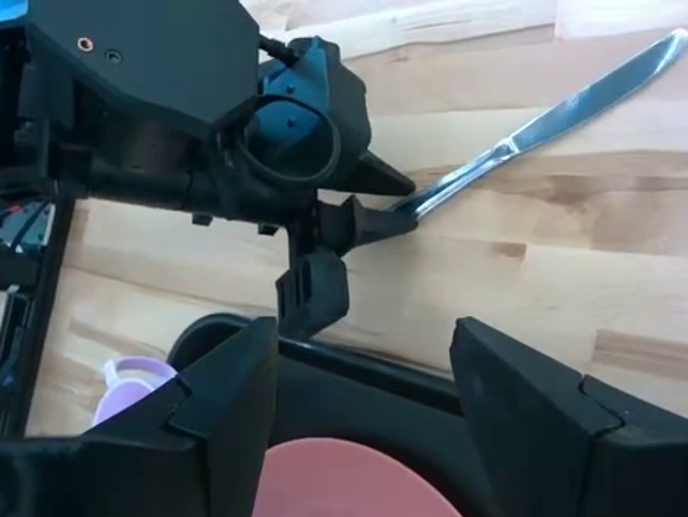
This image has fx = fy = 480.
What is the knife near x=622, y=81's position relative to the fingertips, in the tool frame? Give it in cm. right by 16.0 centimetres, up by 5.7 centimetres, forward by 20.0 centimetres
